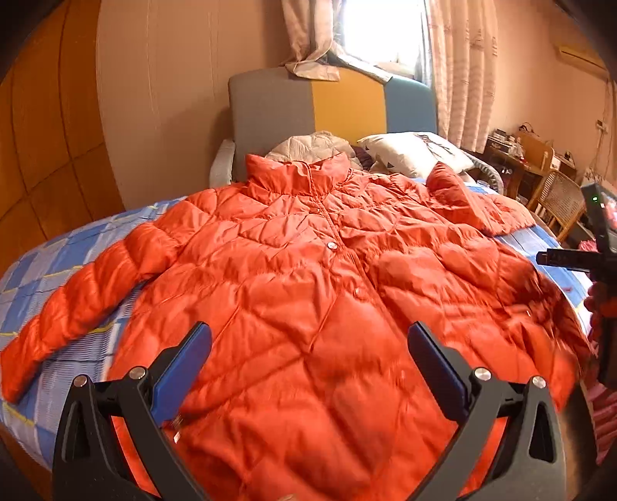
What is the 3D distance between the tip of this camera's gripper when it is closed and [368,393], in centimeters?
7.3

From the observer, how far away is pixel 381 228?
0.313 metres

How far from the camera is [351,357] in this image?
0.165 meters

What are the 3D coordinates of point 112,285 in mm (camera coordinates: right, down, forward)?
(-238, 33, 215)

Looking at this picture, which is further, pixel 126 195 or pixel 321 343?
pixel 126 195

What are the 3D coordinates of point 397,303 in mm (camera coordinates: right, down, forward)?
(84, 42, 211)

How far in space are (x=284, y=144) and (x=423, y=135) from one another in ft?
2.080

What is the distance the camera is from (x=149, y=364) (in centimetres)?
14.9

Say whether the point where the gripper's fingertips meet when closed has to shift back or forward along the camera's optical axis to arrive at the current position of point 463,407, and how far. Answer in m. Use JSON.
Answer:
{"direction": "back", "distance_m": 0.076}

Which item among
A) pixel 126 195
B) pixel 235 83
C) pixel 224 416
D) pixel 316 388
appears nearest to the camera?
pixel 224 416

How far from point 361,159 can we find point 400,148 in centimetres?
24.9

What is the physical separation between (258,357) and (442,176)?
0.428m

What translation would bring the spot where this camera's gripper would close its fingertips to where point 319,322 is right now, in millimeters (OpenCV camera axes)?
(10, 20, 68)

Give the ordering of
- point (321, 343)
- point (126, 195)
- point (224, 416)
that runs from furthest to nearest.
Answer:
point (126, 195), point (321, 343), point (224, 416)

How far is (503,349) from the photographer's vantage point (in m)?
0.142

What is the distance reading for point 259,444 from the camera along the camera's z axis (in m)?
0.112

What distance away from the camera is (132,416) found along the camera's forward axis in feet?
0.141

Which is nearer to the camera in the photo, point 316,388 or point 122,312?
point 316,388

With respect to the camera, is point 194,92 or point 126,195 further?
point 126,195

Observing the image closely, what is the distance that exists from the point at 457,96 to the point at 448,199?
132.6cm

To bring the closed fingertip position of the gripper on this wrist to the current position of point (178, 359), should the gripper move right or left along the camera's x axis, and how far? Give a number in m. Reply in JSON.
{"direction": "left", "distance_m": 0.051}

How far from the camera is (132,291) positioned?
0.778 feet

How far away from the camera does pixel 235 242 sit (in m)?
0.290

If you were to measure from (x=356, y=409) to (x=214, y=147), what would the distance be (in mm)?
1441

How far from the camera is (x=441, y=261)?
25.7cm

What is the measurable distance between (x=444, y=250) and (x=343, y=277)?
0.140 m

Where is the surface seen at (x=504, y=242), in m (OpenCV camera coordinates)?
(0.394, -0.032, 0.356)
